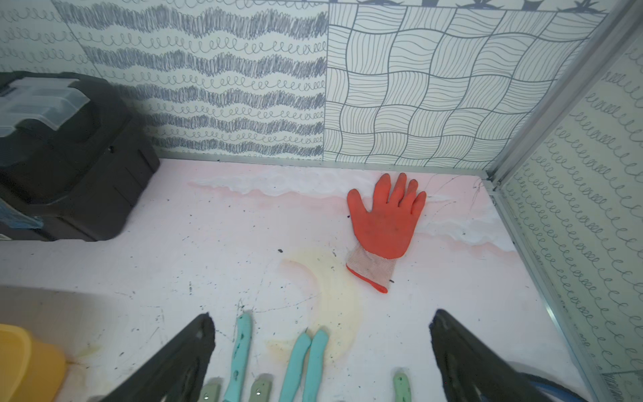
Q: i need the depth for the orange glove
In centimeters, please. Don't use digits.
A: Thirty-eight centimetres
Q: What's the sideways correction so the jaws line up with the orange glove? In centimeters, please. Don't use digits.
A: Right: eleven centimetres
